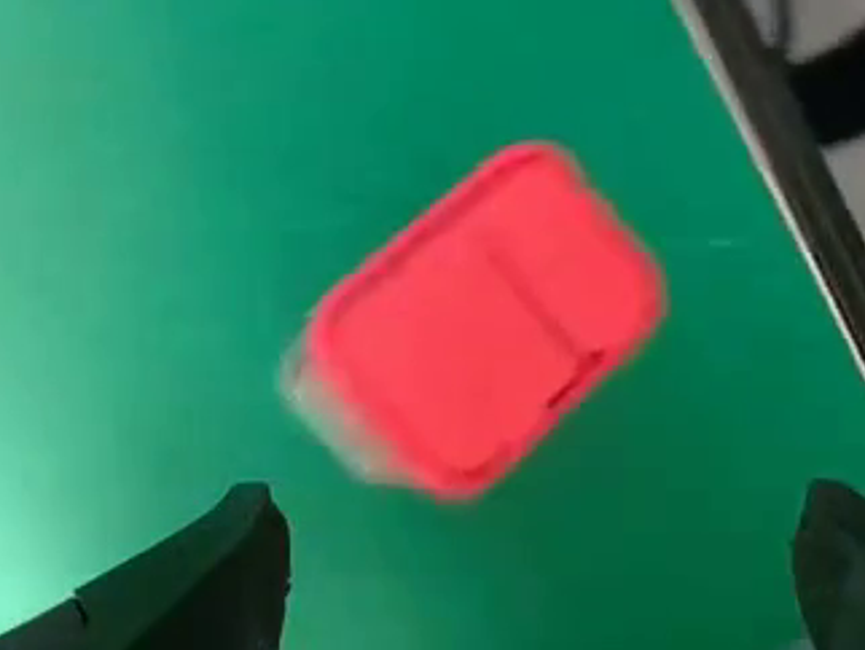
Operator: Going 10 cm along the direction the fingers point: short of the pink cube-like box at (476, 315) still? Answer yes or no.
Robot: no
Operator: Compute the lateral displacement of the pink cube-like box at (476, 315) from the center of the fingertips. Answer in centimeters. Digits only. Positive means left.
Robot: 0.7
